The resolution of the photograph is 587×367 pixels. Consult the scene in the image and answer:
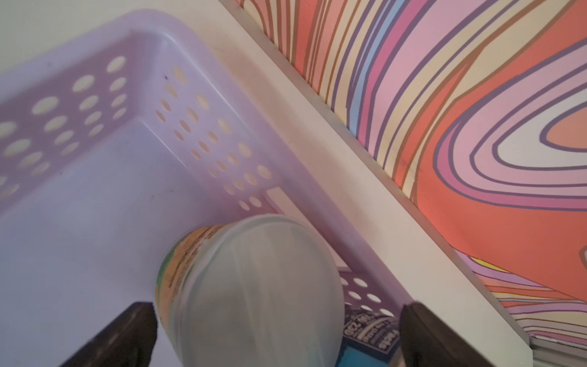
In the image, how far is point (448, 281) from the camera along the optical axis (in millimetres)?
352

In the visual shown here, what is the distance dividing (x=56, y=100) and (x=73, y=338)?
11.1 cm

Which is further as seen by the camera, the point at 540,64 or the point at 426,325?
the point at 540,64

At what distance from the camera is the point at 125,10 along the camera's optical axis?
16.9 centimetres

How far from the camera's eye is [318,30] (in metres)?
0.239

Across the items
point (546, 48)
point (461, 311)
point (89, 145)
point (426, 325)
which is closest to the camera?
point (426, 325)

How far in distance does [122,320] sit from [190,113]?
0.094 meters

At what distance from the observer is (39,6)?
0.141 m

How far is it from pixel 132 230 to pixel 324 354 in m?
0.123

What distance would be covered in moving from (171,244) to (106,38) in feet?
0.363

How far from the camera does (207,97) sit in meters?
0.121

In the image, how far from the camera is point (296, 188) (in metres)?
0.133

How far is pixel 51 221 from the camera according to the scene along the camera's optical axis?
0.129 m

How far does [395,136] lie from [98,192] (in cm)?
28.1

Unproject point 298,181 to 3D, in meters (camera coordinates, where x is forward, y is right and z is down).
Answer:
(0.132, 0.002, -0.001)

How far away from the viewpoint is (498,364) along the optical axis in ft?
1.301

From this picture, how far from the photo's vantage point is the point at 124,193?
0.149 m

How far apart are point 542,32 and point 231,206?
0.245 m

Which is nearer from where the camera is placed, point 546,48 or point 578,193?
point 546,48

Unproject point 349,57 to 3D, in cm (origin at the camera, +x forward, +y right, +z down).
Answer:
(24.8, 5.5, -11.6)

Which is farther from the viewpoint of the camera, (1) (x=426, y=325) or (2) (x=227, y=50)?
(2) (x=227, y=50)

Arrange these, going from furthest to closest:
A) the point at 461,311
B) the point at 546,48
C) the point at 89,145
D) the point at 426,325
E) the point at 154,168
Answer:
1. the point at 461,311
2. the point at 546,48
3. the point at 154,168
4. the point at 89,145
5. the point at 426,325

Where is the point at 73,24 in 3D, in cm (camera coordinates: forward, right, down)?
(14.9, -13.7, -9.3)
